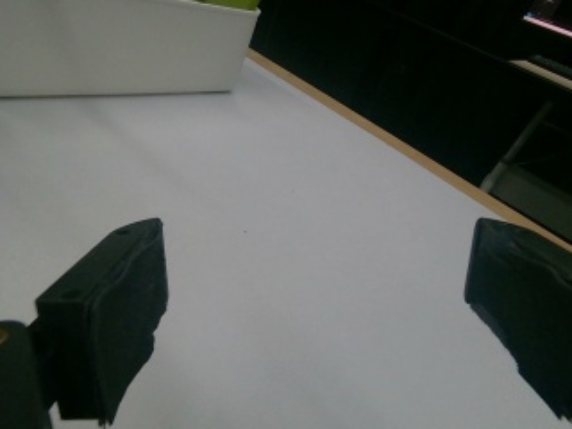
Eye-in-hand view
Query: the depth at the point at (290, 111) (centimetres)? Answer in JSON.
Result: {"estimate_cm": 48}
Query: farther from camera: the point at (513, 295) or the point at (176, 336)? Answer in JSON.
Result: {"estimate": "point at (176, 336)"}
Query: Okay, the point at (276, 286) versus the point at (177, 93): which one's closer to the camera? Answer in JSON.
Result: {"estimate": "point at (276, 286)"}
